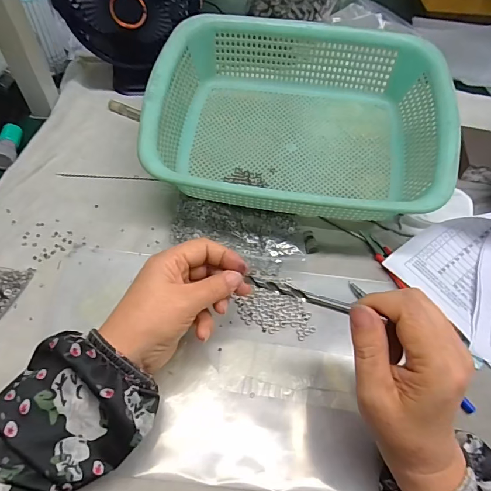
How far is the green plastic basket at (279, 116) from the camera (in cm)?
40.4
